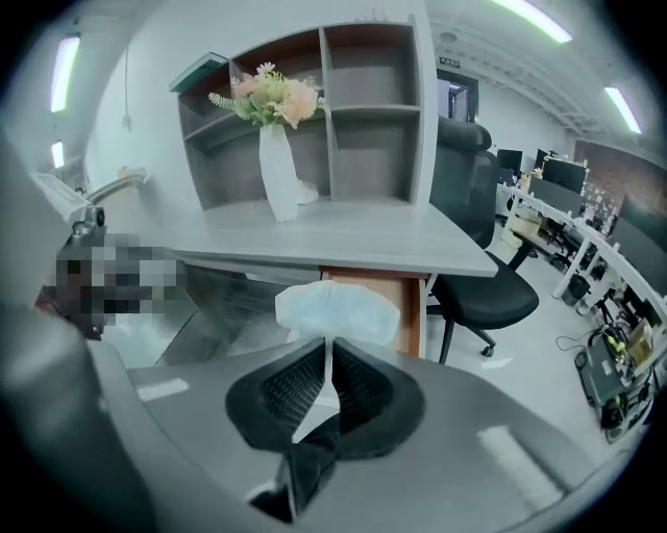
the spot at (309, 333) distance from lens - 10.9 cm.
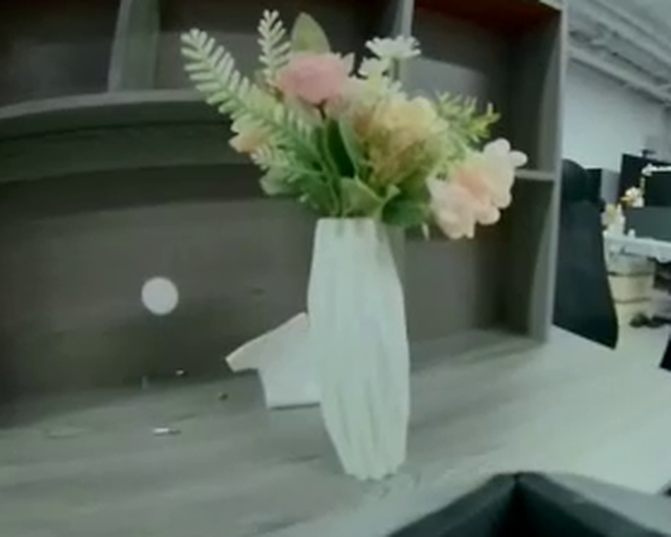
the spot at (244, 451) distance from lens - 35.1 cm.
